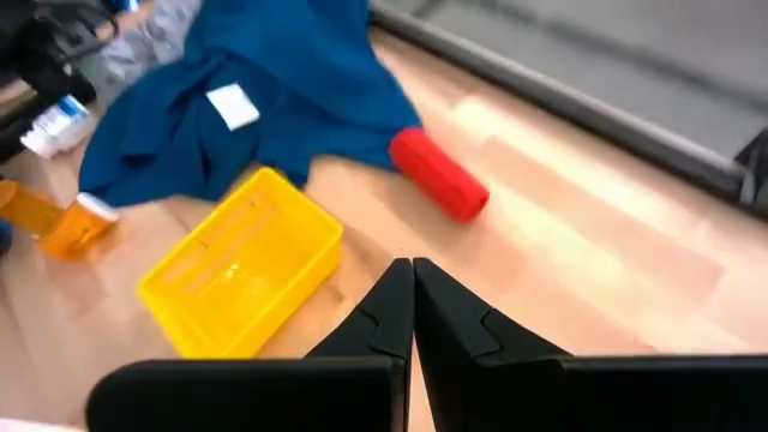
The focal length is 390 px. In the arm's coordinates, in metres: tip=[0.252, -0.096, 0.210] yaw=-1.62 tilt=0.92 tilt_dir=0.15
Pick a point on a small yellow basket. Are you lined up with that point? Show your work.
Small yellow basket: pixel (246, 268)
Where the gripper would land if lowered vertically: (469, 386)
Offset right in the image ~ -0.205 m
Offset up in the image ~ 0.112 m
Image right, in the arm's axes = (cos(yaw), sin(yaw)) = (cos(-1.62), sin(-1.62)) = (-0.049, -0.999)
Image up, in the arm's axes = (-sin(yaw), cos(yaw)) = (0.999, -0.049)
Move = offset right * image right + offset up * image up = -0.205 * (-0.049, -0.999) + 0.112 * (0.999, -0.049) = (0.122, 0.199) m
New position = tip + move = (0.252, -0.096) + (0.122, 0.199) = (0.374, 0.103) m
Distance to move = sqrt(0.122**2 + 0.199**2) = 0.233 m
Lined up (within 0.02 m)? 0.233 >= 0.02, so no
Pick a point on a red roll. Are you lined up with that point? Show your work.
Red roll: pixel (425, 163)
Where the gripper would land if lowered vertically: (469, 386)
Offset right in the image ~ -0.018 m
Offset up in the image ~ 0.187 m
Image right, in the arm's axes = (cos(yaw), sin(yaw)) = (cos(-1.62), sin(-1.62)) = (-0.049, -0.999)
Image up, in the arm's axes = (-sin(yaw), cos(yaw)) = (0.999, -0.049)
Move = offset right * image right + offset up * image up = -0.018 * (-0.049, -0.999) + 0.187 * (0.999, -0.049) = (0.188, 0.009) m
New position = tip + move = (0.252, -0.096) + (0.188, 0.009) = (0.440, -0.087) m
Distance to move = sqrt(0.188**2 + 0.009**2) = 0.188 m
Lined up (within 0.02 m)? 0.188 >= 0.02, so no
